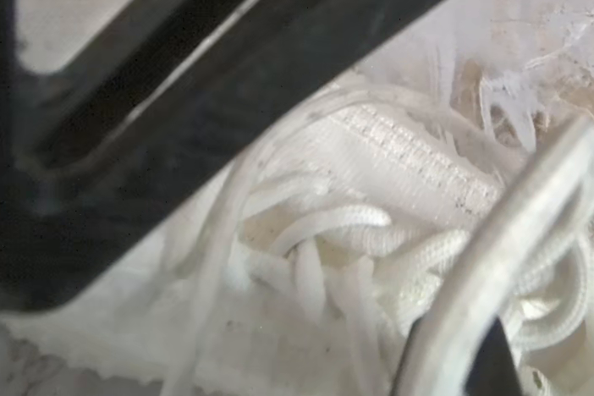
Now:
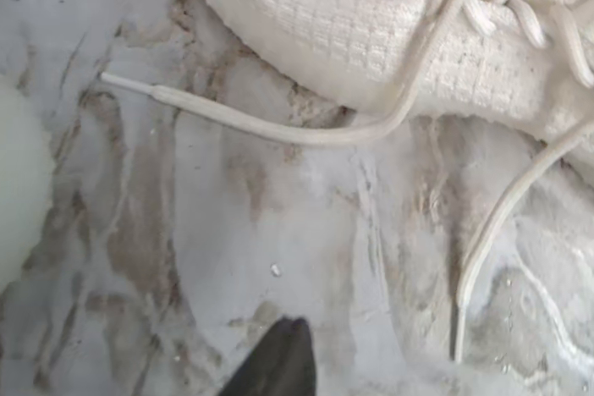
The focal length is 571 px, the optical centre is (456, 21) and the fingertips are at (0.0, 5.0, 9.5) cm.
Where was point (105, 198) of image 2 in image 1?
out of view
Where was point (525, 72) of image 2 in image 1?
[318, 352]
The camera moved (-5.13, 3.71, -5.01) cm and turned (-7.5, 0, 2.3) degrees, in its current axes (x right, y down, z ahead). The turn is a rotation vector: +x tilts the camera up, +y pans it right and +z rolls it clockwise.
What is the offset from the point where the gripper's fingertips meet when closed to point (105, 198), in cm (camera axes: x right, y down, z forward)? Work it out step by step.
Match in image 1: out of view, so can't triangulate
Depth by eye ≈ 18.1 cm
Right of the camera ≈ -11.1 cm
Down from the camera ≈ 5.2 cm
From the fingertips = (right, down, depth) - fingertips = (-11.1, 5.2, 18.1) - (0.0, 5.0, 9.5) = (-11.1, 0.2, 8.6) cm
Between the fingers? no
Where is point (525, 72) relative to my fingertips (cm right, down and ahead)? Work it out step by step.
Match in image 1: (318, 352)
Lens distortion: small
Corrected for the turn = (318, 352) rotated by (7.5, 0, -2.3) degrees = (338, 263)
Parallax in y = 263 - 72 = 191 px
Pixels from centre = 263 - 21 = 242 px
Depth = (focal length * move down - pixels from centre * move ahead) / parallax = (571 * 3.71 - 242 * (-5.01)) / 191 = (2118.41 - (-1212.42)) / 191 = 3330.83 / 191 = 17.4 cm
Right of the camera ≈ 2.1 cm
Down from the camera ≈ 1.4 cm
From the fingertips = (right, down, depth) - fingertips = (2.1, 1.4, 17.4) - (0.0, 5.0, 9.5) = (2.1, -3.6, 7.9) cm
Between the fingers? no
